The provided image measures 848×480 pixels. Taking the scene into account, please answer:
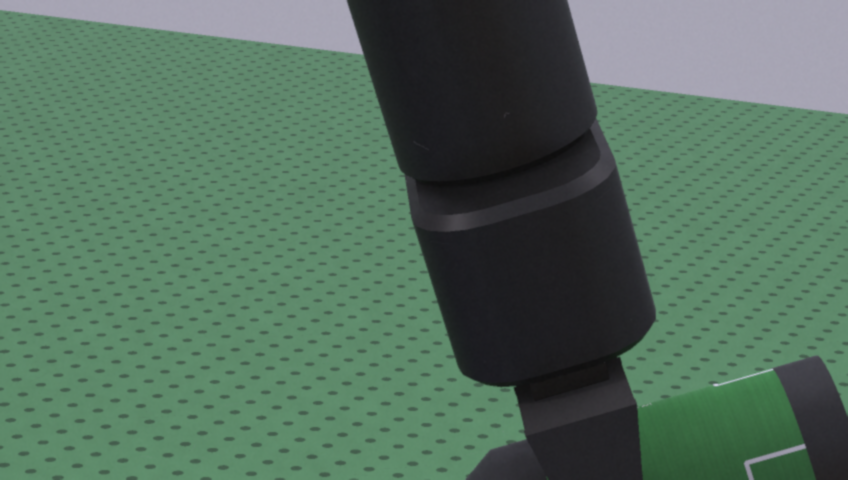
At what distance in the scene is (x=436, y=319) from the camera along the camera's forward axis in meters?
3.486

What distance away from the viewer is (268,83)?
508.4 centimetres

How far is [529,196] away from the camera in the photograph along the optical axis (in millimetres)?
576

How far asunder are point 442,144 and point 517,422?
2495 millimetres

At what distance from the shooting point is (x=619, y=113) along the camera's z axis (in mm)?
4850

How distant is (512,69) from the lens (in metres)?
0.583

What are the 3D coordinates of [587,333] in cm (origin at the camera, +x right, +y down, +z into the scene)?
(4.6, 2.6, 58.8)

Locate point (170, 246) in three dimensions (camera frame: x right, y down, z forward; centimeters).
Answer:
(-46.3, 1.2, 384.3)

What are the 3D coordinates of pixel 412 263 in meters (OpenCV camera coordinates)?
(-0.021, 0.042, 3.769)

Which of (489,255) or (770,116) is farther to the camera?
(770,116)

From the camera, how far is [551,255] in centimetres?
57.9

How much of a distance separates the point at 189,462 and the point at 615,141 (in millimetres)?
1926

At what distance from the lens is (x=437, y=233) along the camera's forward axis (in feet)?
1.909

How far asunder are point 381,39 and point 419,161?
0.124 feet

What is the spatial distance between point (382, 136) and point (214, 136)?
0.368 metres

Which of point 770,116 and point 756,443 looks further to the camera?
point 770,116

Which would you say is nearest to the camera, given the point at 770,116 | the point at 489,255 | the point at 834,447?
the point at 489,255

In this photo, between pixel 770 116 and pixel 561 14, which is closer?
pixel 561 14

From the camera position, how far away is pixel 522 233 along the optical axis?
0.577 metres

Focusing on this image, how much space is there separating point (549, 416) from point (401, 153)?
0.087 metres

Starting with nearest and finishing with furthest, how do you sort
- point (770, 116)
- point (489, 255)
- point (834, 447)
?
point (489, 255) < point (834, 447) < point (770, 116)

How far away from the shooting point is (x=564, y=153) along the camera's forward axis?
1.965ft
